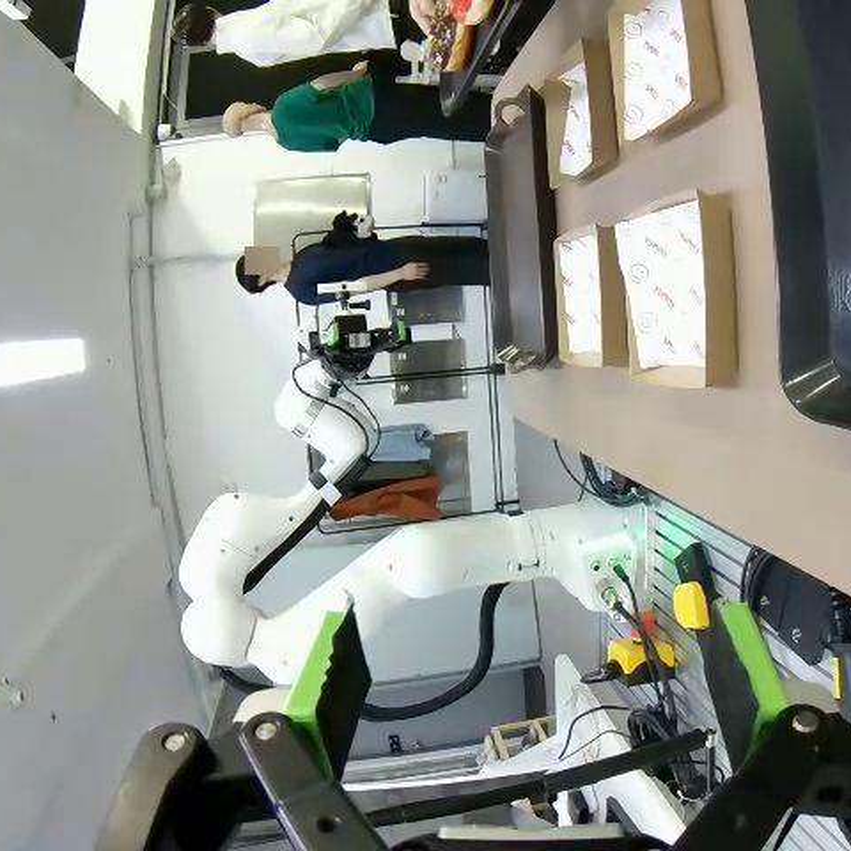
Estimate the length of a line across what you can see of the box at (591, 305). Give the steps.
Physical span ≈ 14.9 cm
Endpoints: (588, 226), (594, 365)
Apparent span = √((594 - 588)² + (365 - 226)²) = 139 px
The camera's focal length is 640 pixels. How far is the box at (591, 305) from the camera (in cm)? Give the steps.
Depth = focal length × physical span / apparent span = 640 × 14.9 / 139 = 68.6 cm
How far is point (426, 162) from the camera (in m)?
4.026
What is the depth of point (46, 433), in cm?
228.1
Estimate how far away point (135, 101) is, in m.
3.211
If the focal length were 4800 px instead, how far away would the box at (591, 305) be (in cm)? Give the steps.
Depth = focal length × physical span / apparent span = 4800 × 14.9 / 139 = 514.5 cm
